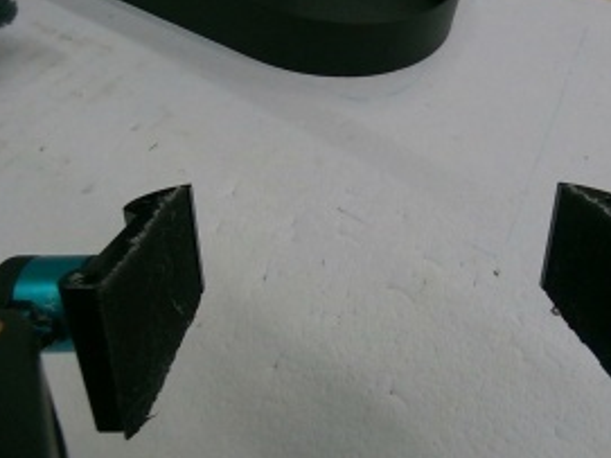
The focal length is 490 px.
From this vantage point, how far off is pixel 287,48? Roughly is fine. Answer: About 24 cm
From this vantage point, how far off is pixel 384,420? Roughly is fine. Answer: About 15 cm
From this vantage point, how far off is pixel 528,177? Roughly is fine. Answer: About 21 cm
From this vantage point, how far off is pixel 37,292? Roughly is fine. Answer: About 8 cm
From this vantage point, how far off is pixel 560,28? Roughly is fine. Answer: About 29 cm
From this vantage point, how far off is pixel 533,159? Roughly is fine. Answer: About 22 cm
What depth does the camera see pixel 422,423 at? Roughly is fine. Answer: About 15 cm
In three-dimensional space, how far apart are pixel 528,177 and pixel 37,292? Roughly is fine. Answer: About 20 cm
